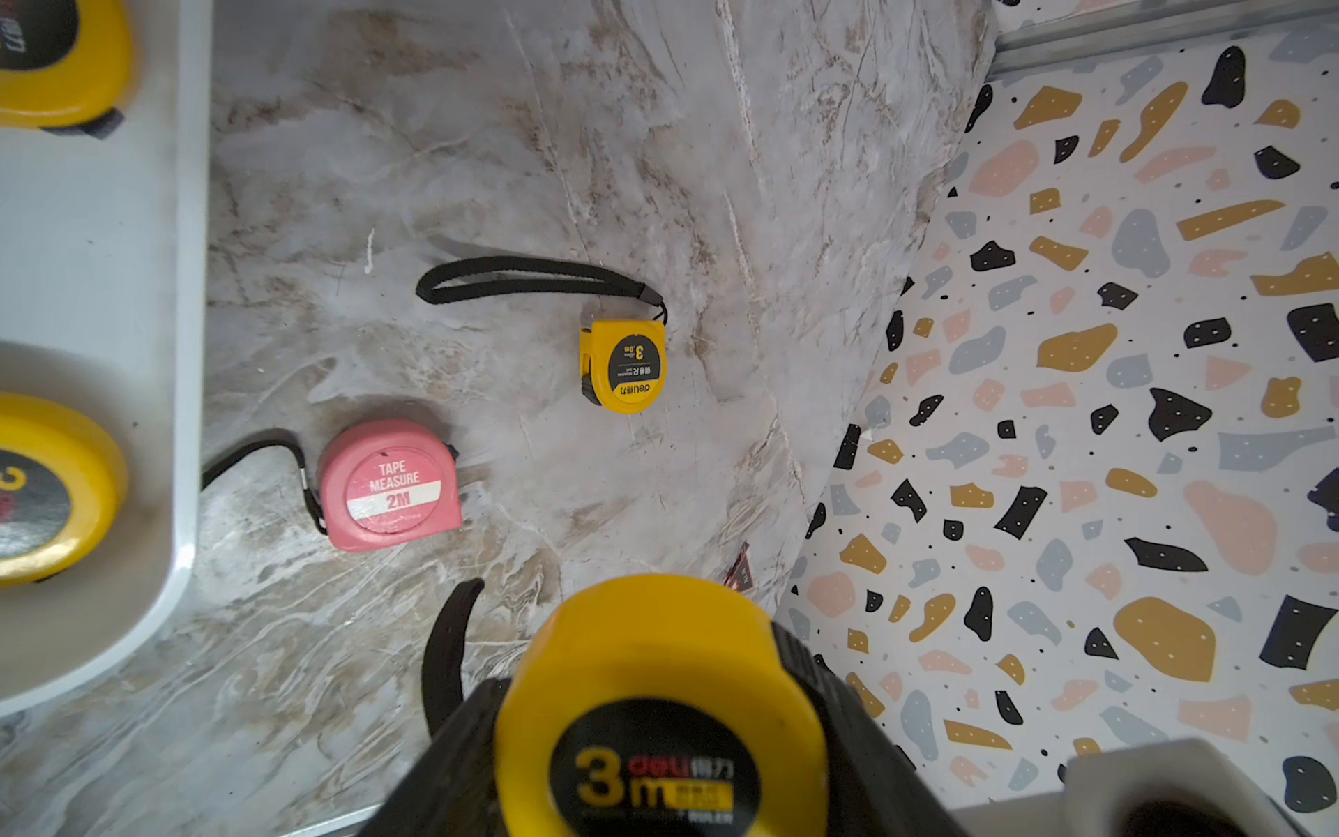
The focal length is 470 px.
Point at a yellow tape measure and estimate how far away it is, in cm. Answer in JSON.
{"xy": [621, 344], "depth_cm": 27.5}
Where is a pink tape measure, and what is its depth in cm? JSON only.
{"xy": [388, 501], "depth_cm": 22.7}
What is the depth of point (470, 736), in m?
0.071
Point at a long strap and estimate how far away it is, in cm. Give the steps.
Pixel: (597, 280)
Endpoints: (423, 275), (661, 295)
Size in pixels = √((661 - 423)² + (295 - 275)²) = 239 px
Physical size ≈ 13.8 cm
Depth = focal length · physical size / size in pixels = 470 · 13.8 / 239 = 27.1 cm
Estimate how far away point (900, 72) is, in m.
0.391
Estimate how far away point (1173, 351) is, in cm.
41.6
